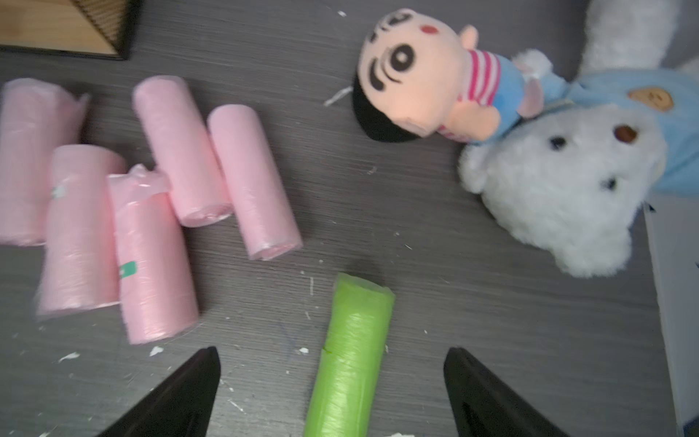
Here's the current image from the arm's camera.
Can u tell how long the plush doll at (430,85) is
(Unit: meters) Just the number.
0.181
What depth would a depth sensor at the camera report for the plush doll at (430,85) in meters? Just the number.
0.199
